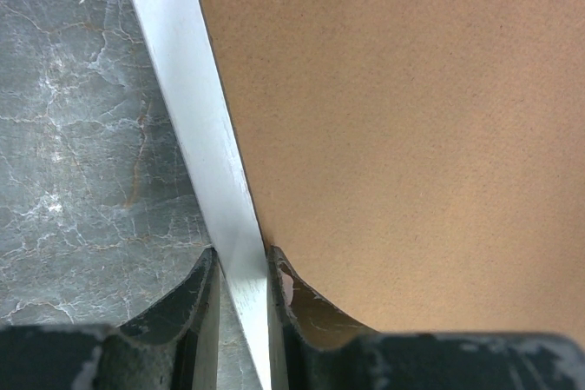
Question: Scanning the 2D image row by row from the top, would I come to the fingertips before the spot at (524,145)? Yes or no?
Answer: No.

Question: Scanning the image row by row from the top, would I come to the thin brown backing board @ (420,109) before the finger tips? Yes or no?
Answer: Yes.

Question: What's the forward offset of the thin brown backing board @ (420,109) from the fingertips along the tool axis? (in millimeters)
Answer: 44 millimeters.

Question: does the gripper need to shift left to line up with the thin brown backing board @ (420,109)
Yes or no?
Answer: No.

